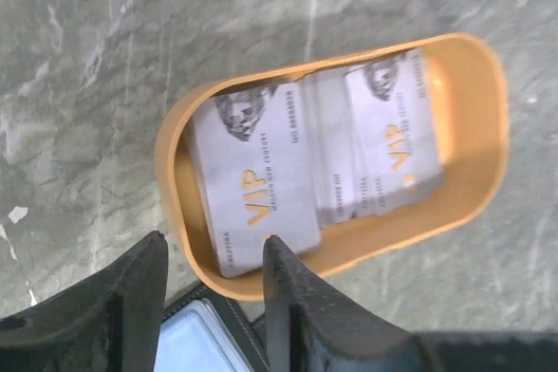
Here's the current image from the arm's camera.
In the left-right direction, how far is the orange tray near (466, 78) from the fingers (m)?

About 0.137 metres to the right, I think.

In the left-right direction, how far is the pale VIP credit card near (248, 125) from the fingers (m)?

About 0.013 metres to the right, I think.

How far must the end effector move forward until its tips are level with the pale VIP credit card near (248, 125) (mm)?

Approx. 75 millimetres.

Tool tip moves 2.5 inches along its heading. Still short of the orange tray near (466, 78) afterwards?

Yes.

